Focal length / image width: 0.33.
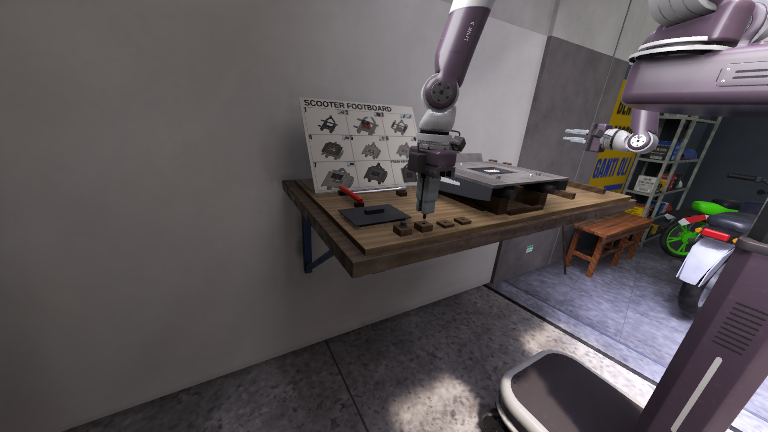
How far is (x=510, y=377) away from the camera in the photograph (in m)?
0.95

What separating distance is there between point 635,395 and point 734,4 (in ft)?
4.80

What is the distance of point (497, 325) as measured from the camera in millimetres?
1541

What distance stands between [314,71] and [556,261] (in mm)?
2348

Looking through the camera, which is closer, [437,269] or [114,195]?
[114,195]

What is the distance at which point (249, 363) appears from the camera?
1197mm

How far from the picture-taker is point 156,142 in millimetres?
796

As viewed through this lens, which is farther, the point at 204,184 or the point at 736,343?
the point at 204,184

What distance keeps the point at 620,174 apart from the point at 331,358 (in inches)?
109.65

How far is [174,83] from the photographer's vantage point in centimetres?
77.2

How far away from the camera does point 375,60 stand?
1.03 meters

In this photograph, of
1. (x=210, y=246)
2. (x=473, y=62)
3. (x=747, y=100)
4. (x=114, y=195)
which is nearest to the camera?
(x=747, y=100)

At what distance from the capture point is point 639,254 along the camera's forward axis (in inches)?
100.46

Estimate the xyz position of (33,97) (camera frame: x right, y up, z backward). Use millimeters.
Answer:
(-838, 283, -656)

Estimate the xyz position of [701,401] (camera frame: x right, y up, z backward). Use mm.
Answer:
(633, -370, -548)

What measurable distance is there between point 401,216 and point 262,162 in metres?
0.58

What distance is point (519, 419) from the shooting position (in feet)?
2.75

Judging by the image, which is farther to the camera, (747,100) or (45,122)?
(45,122)

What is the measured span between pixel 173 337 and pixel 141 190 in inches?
21.79

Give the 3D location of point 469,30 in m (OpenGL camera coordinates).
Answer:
(0.141, 0.305, -0.452)

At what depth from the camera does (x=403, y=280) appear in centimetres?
150.3

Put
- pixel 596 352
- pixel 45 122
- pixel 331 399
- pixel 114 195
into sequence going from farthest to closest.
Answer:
pixel 596 352, pixel 331 399, pixel 114 195, pixel 45 122

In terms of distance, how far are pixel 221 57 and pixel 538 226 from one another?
1032 millimetres
